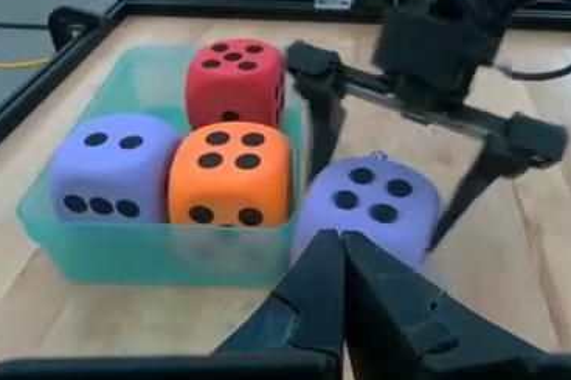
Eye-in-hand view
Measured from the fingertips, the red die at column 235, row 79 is 32.6 cm away.
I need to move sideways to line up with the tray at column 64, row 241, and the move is 16.3 cm left.
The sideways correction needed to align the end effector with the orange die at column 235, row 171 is 4.8 cm left.
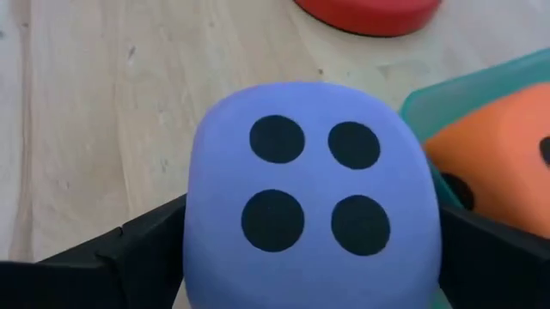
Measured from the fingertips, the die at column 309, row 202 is 2.8 cm away.
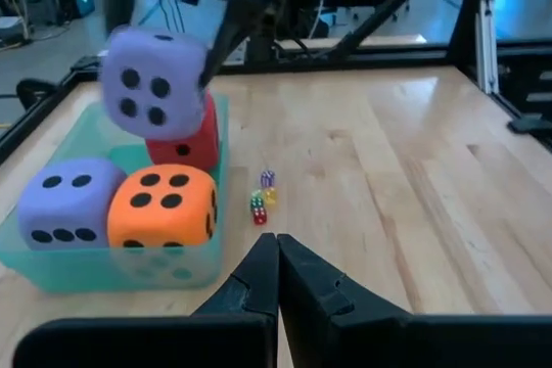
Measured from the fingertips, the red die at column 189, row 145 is 22.8 cm away.
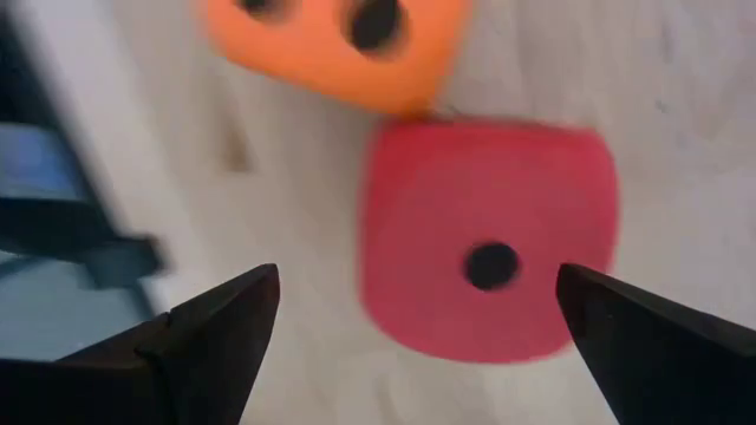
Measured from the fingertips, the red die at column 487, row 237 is 2.8 cm away.
